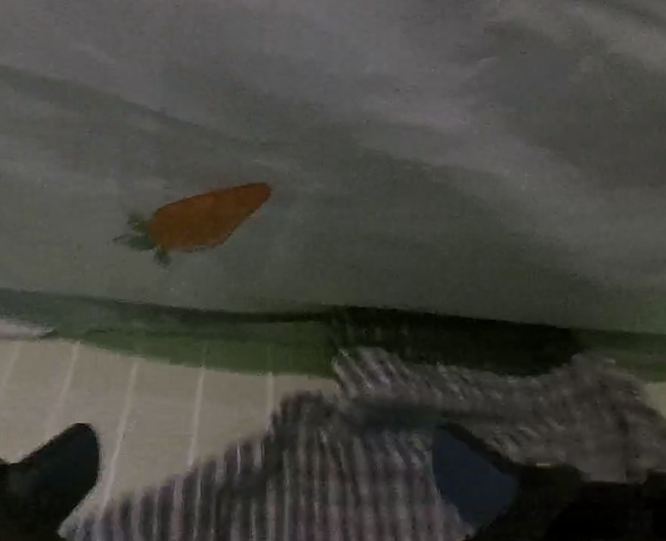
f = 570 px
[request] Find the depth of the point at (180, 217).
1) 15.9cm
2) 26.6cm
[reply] 2
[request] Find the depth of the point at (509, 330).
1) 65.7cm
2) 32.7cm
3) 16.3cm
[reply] 2
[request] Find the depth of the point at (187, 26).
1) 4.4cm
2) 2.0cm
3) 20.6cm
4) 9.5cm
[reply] 3
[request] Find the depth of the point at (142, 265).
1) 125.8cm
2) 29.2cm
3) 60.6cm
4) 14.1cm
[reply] 2
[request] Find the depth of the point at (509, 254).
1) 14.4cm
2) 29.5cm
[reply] 2
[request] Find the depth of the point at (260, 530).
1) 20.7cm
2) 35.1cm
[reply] 1
